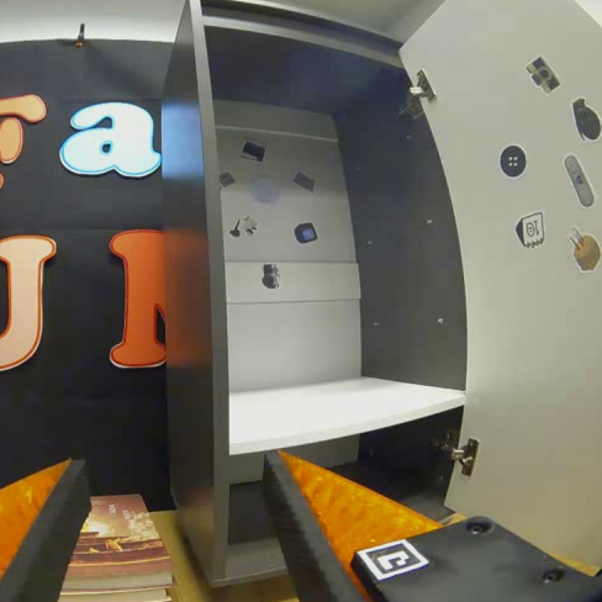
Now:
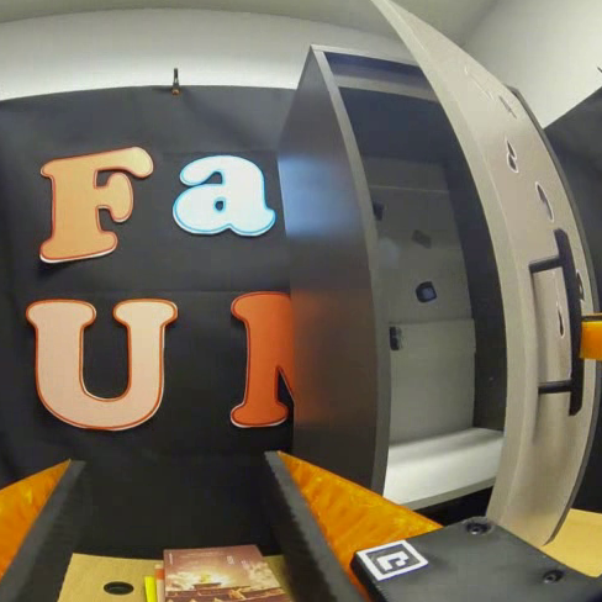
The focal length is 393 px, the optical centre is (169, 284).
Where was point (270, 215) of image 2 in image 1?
[155, 157]
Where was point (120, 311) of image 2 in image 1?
[1, 248]
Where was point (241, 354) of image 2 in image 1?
[119, 292]
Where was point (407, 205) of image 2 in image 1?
[292, 149]
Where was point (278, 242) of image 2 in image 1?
[156, 182]
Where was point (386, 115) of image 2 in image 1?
[269, 57]
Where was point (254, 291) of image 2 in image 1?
[133, 229]
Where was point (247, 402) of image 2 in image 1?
[126, 342]
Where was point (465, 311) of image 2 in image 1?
[349, 254]
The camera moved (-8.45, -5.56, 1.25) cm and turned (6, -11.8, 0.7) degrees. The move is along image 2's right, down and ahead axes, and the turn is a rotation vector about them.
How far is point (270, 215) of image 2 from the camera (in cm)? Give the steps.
Match in image 1: (155, 157)
Lens distortion: too large to triangulate
Depth ~ 82.9 cm
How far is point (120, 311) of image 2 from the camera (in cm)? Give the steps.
Match in image 1: (1, 248)
Lens distortion: too large to triangulate
Depth ~ 78.9 cm
